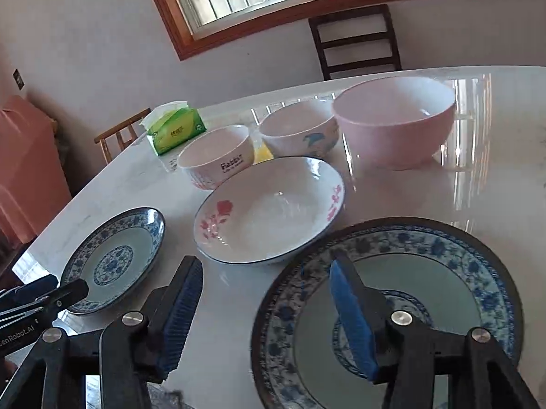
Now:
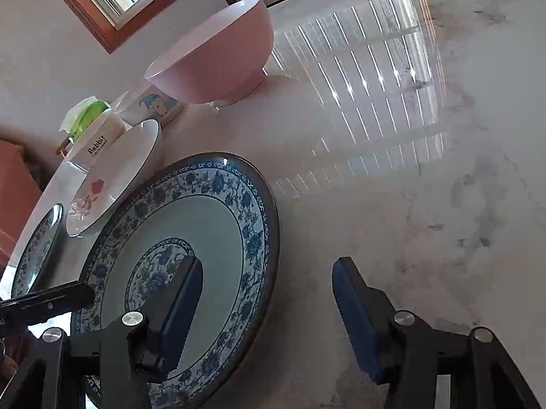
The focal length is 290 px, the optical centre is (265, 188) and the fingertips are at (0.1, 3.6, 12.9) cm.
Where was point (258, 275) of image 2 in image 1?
[502, 322]
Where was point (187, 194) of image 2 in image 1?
[399, 251]
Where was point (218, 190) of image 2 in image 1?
[438, 254]
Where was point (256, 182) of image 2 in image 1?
[487, 256]
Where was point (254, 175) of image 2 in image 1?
[484, 250]
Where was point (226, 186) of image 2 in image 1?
[448, 253]
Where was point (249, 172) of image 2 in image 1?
[477, 246]
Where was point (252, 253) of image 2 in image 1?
[489, 307]
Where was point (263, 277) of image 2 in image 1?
[510, 324]
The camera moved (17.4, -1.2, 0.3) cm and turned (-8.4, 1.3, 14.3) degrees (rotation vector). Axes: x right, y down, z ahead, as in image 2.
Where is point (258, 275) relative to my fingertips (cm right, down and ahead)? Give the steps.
Match in image 1: (502, 322)
Lens distortion: too large to triangulate
Depth: about 12.9 cm
Right of the camera = (x - centre x) * depth / focal length = (258 - 265) * 12.9 / 290 = -0.3 cm
Down from the camera = (y - centre y) * depth / focal length = (275 - 188) * 12.9 / 290 = 3.9 cm
From the fingertips = (right, down, depth) - fingertips = (-0.3, 3.9, 12.9) - (0.1, 3.6, 12.9) = (-0.4, 0.3, 0.0) cm
Would the fingertips close on that exact spot? yes
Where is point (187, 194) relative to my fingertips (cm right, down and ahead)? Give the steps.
Match in image 1: (399, 251)
Lens distortion: too large to triangulate
Depth: about 21.7 cm
Right of the camera: about -6.0 cm
Down from the camera: about 0.4 cm
From the fingertips = (right, down, depth) - fingertips = (-6.0, 0.4, 21.7) - (0.1, 3.6, 12.9) = (-6.1, -3.2, 8.8) cm
Would the fingertips close on that exact spot? no
